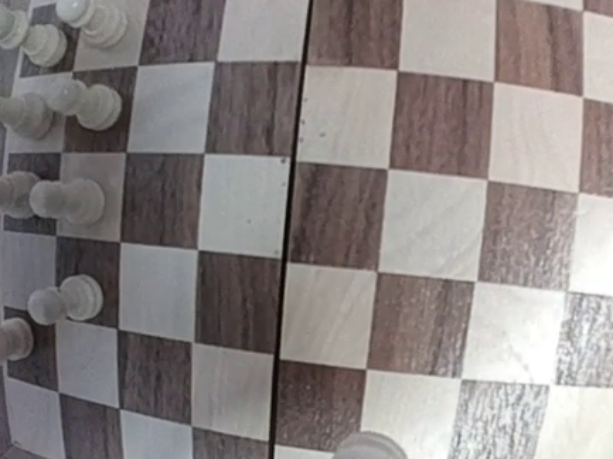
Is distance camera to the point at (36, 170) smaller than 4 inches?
no

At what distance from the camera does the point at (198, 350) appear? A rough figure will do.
approximately 6 inches

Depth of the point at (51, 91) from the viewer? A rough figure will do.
approximately 5 inches

